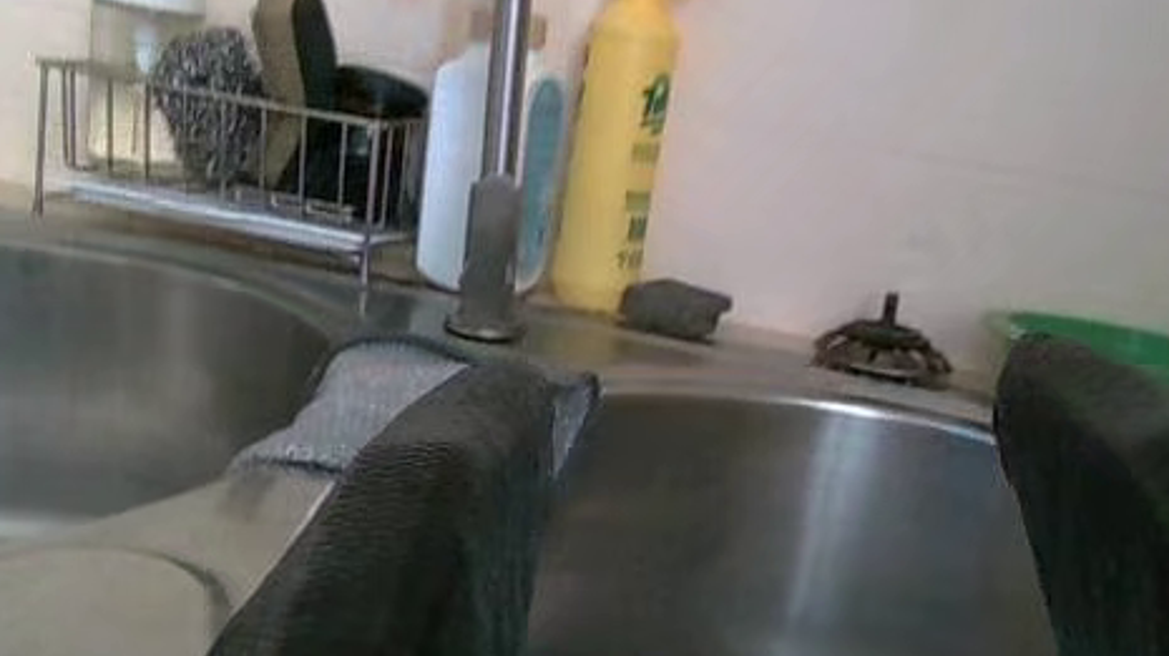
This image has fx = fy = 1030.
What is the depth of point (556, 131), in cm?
56.2
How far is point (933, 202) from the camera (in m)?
0.578
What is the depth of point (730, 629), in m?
0.493
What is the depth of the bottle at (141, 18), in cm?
56.5
